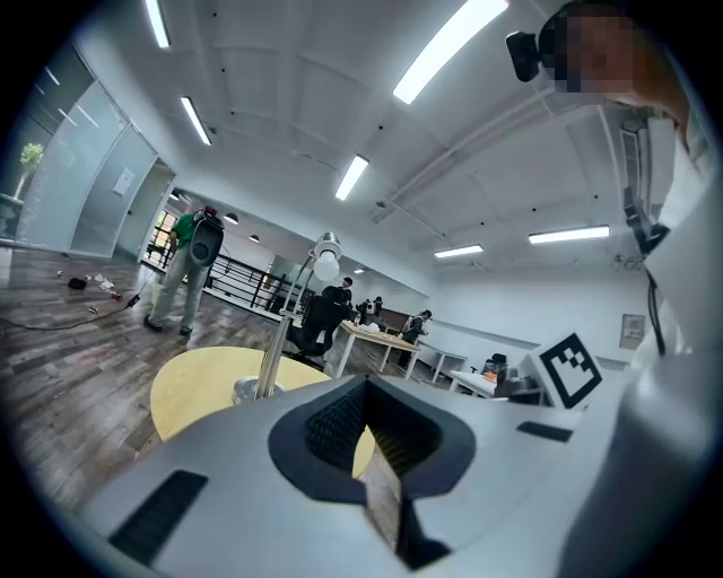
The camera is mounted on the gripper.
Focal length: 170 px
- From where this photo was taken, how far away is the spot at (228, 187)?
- 321 centimeters
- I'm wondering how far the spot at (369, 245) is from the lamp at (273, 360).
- 446 centimeters
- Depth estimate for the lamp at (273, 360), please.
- 36 centimeters
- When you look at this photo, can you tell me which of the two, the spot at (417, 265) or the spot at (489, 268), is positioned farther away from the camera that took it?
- the spot at (417, 265)
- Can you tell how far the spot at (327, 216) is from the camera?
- 411 centimeters
